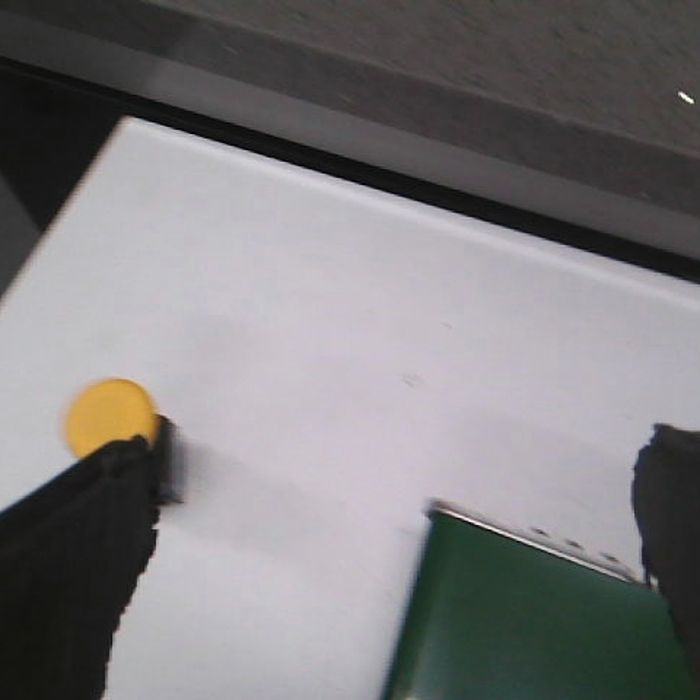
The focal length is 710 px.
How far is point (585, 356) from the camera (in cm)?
39.8
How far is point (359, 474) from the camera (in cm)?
35.8
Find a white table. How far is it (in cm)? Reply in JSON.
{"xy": [365, 337], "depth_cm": 39.8}
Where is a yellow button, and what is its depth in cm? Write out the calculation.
Pixel: (111, 414)
Edges: (63, 421), (157, 410)
Span in pixels = sqrt((157 - 63)**2 + (421 - 410)**2) = 95 px
True span ~ 3.6 cm
Distance from the camera = focal length * true span / span in pixels = 710 * 3.6 / 95 = 26.9 cm
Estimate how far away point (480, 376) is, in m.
0.389
